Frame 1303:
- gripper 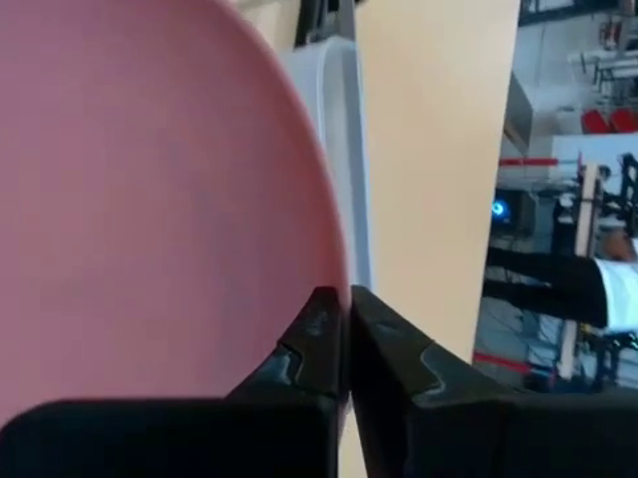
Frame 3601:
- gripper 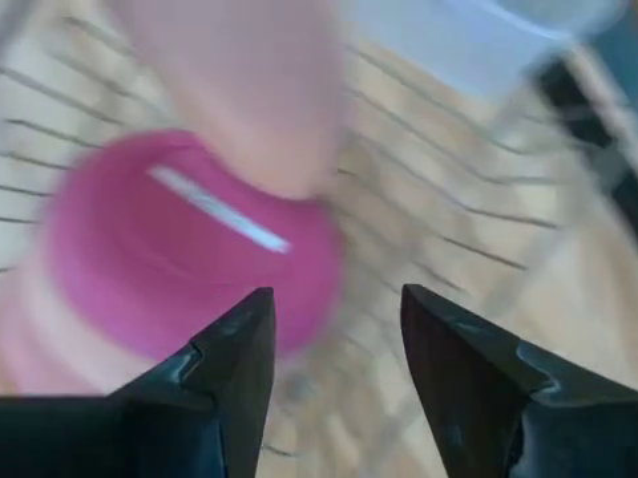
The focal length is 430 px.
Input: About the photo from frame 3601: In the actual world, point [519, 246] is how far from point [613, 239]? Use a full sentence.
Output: The direct distance between point [519, 246] and point [613, 239] works out to 7 cm.
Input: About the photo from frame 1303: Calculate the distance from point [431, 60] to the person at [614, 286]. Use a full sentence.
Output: The segment joining point [431, 60] and the person at [614, 286] has a length of 200 cm.
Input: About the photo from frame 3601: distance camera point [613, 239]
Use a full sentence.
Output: Relative to the camera, point [613, 239] sits at a depth of 34 cm.
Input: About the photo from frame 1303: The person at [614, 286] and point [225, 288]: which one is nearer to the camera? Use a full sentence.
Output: Of the person at [614, 286] and point [225, 288], the shallower in depth is point [225, 288].
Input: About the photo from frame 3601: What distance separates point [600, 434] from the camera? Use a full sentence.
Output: Along the camera's viewing axis, point [600, 434] is 5 cm out.
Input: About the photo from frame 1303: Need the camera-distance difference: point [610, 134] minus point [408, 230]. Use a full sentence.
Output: The depth gap between point [408, 230] and the farther point [610, 134] is 372 cm.
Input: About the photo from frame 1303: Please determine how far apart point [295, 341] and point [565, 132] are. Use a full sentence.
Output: The direct distance between point [295, 341] and point [565, 132] works out to 567 cm.
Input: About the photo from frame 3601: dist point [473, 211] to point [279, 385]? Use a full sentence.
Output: A straight line from point [473, 211] to point [279, 385] would be 22 cm long.
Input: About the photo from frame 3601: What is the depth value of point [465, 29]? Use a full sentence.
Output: The range from the camera to point [465, 29] is 34 cm.
